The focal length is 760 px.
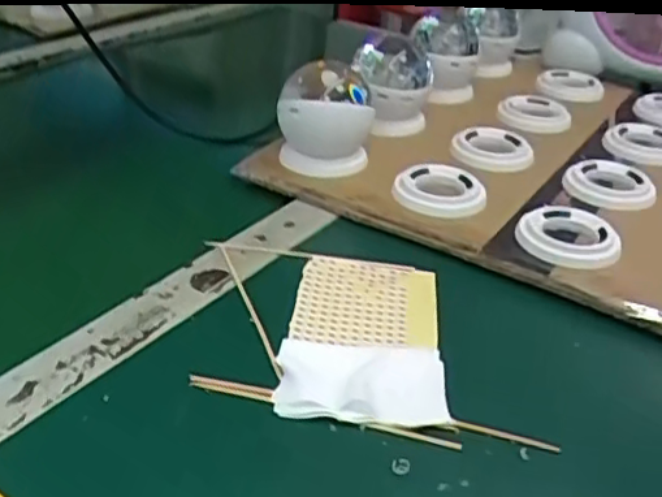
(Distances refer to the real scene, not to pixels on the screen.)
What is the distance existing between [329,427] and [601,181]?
1.289 ft

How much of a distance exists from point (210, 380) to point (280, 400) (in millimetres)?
42

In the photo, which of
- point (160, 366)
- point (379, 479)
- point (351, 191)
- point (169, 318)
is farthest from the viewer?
point (351, 191)

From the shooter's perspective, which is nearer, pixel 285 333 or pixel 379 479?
pixel 379 479

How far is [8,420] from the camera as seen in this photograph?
1.273 ft

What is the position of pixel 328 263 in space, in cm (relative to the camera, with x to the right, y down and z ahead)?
(-0.2, 1.1, 53.4)

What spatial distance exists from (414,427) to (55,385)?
19.6 cm

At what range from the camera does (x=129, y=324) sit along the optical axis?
46.0 centimetres

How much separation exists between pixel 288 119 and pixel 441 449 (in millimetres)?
335

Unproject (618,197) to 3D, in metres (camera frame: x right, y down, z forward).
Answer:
(0.243, -0.043, 0.645)

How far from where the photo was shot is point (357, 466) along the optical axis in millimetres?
383

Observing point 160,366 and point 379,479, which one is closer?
point 379,479

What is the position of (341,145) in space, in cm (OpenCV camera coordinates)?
(0.9, -9.0, 66.2)

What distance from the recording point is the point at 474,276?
559 mm

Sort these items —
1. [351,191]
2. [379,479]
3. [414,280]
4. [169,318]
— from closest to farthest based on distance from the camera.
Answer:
[379,479]
[169,318]
[414,280]
[351,191]

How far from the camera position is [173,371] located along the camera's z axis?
0.422 m

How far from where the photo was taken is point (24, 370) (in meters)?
0.421

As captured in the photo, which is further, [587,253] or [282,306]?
[587,253]

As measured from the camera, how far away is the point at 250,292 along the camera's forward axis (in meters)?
0.497

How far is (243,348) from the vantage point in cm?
45.2

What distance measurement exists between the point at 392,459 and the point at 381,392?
39mm

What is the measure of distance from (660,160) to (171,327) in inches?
20.15

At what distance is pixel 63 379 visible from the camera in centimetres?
41.8
